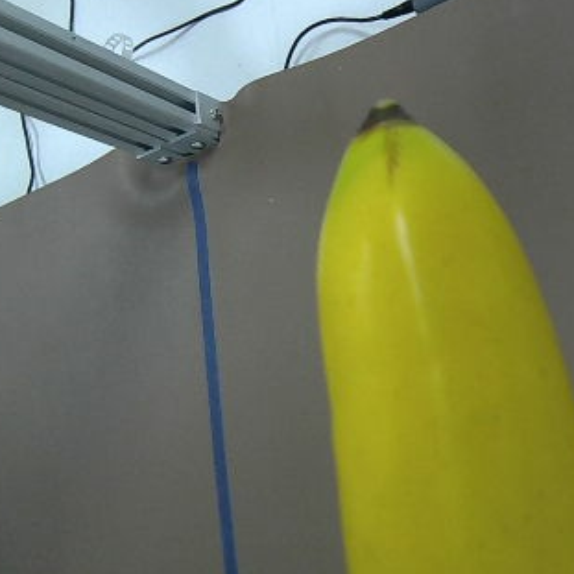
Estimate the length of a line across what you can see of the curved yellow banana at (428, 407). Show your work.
Physical size ≈ 3.9 cm
Edge pixels: (332, 418), (571, 391)
Size in pixels = sqrt((571 - 332)^2 + (418 - 391)^2) = 241 px
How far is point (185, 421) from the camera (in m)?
0.588
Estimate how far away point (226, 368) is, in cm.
57.8
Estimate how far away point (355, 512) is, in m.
0.133
